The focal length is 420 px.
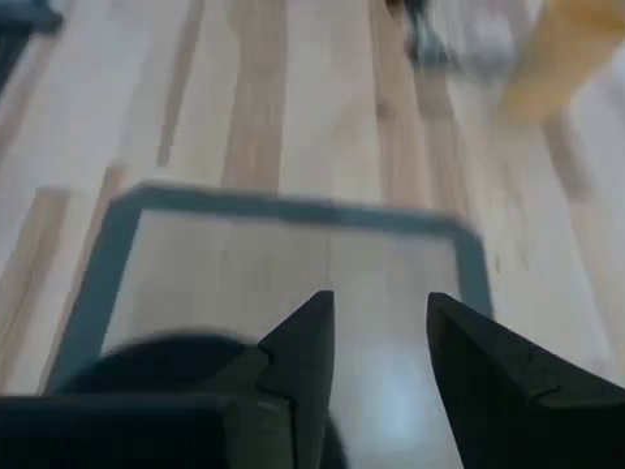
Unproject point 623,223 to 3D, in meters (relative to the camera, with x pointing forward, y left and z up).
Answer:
(0.367, -0.287, 0.010)

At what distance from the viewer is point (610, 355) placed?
30.3cm

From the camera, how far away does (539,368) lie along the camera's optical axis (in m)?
0.063

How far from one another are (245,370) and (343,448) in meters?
0.224

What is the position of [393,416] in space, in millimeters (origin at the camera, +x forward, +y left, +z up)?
(269, -53, -118)

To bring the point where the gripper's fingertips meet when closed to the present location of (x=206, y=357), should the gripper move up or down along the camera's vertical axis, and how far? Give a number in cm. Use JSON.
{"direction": "down", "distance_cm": 4.4}

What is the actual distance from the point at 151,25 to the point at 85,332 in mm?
311

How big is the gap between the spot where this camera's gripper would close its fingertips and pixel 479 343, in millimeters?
37

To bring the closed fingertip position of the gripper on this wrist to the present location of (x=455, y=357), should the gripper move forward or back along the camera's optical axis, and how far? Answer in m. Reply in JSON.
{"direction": "back", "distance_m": 0.025}

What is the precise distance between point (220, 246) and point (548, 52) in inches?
12.75

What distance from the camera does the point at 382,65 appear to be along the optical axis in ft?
1.434

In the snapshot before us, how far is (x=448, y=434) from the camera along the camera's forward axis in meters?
0.267

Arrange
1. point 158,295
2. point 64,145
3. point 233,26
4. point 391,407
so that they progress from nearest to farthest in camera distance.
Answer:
point 391,407, point 158,295, point 64,145, point 233,26

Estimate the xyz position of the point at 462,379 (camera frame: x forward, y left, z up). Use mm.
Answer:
(80, -29, -28)

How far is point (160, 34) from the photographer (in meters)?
0.426

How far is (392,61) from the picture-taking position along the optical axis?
1.452ft

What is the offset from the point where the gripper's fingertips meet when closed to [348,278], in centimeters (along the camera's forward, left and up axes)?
(20.7, -0.9, -1.4)

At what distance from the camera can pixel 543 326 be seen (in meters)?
0.309

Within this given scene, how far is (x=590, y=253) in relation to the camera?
0.347m

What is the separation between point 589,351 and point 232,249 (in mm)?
280

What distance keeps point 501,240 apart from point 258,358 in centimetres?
32.3

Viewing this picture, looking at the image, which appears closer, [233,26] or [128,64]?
[128,64]

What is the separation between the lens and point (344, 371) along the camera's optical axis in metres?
0.281

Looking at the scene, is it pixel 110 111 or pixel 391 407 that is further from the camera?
pixel 110 111

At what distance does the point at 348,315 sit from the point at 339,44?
0.297 meters

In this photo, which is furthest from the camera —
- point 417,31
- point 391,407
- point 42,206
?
point 417,31
